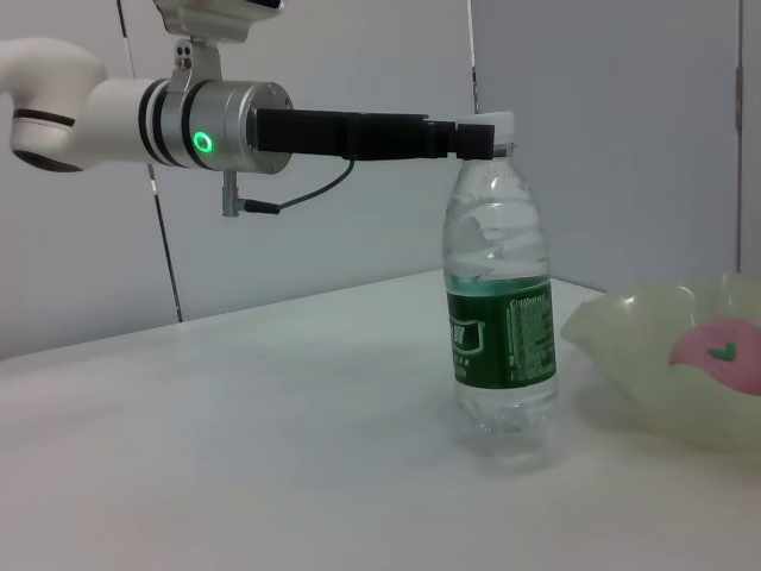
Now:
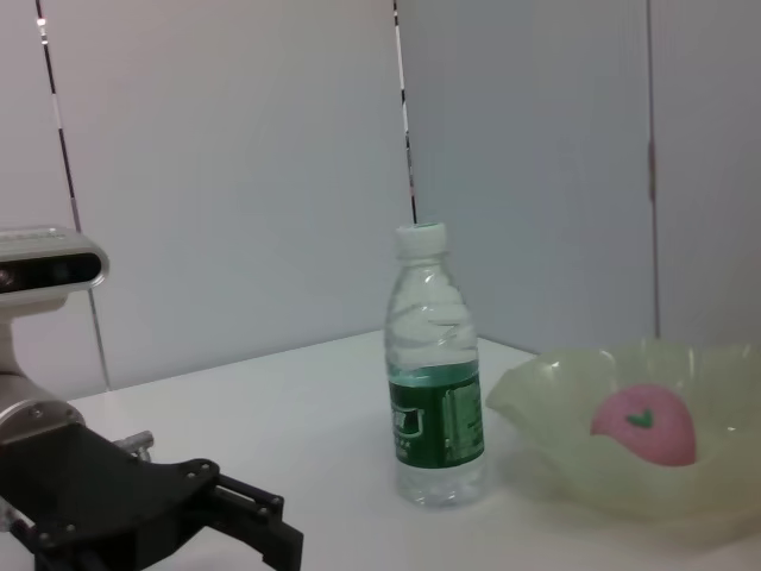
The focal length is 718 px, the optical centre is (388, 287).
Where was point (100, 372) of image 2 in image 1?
[172, 305]
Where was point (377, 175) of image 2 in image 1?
[443, 110]
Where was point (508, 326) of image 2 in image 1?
[577, 265]
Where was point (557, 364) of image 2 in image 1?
[633, 299]
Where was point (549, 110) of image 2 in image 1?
[630, 34]
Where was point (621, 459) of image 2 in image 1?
[704, 388]
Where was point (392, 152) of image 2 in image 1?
[459, 86]
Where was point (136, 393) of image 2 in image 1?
[206, 324]
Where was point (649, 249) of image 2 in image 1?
[735, 180]
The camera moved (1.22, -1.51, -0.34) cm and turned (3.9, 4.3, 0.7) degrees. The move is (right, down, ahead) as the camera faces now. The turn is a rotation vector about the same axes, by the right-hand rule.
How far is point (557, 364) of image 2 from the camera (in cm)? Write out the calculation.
Same point in image 1: (633, 299)
Lens distortion: small
With the camera's turn undone = (633, 299) rotated by (-3.9, -4.3, -0.7) degrees = (575, 345)
Shift in y = 345 - 364 = -19 px
Pixels from centre = 345 - 287 = 58 px
Depth = (focal length * move down - pixels from centre * move ahead) / shift = (718 * (-1.51) - 58 * (-0.34)) / (-19) = (-1084.18 - (-19.72)) / (-19) = -1064.46 / (-19) = 56.0 cm
